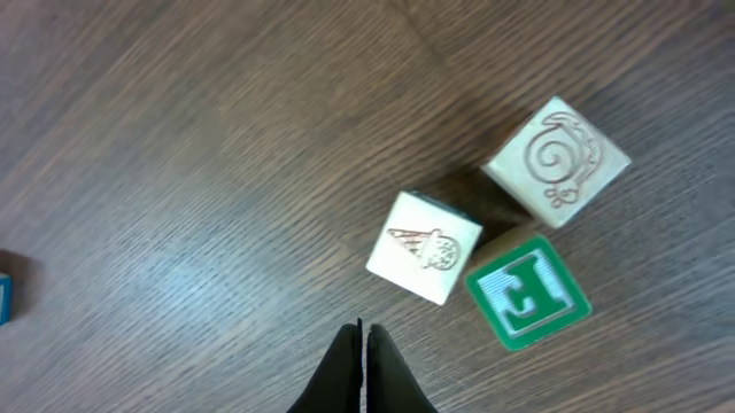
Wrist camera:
<question>How much farther from the viewer is point (517, 217) than the white block at (425, 248), in cm?</question>
<answer>Depth difference is 2.1 cm.</answer>
<question>Is point (186, 369) out past 30 cm from the camera? Yes or no?</question>
<answer>No</answer>
<question>please estimate depth for point (283, 86)
Report lengths in cm.</question>
<answer>Depth: 16.4 cm.</answer>
